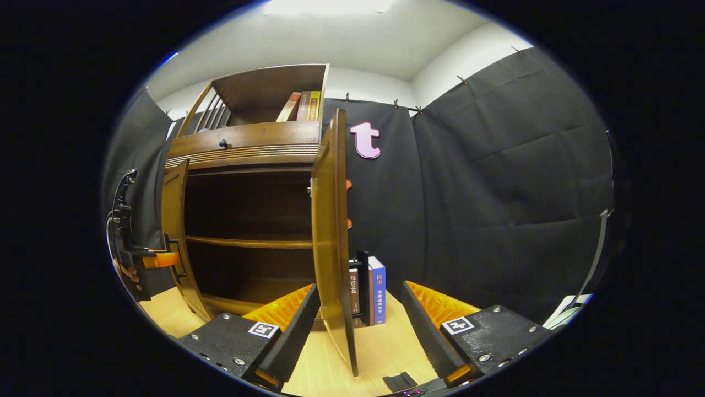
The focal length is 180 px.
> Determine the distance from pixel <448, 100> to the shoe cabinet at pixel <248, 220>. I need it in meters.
My estimate is 1.414 meters.
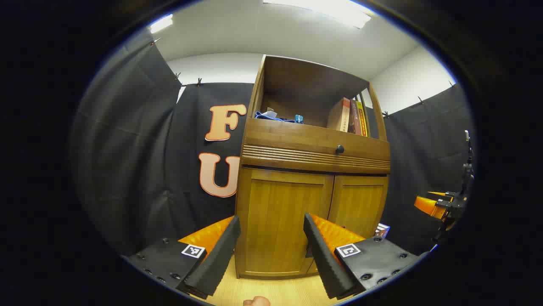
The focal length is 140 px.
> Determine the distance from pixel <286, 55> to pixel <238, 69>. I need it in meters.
My estimate is 0.898 meters.
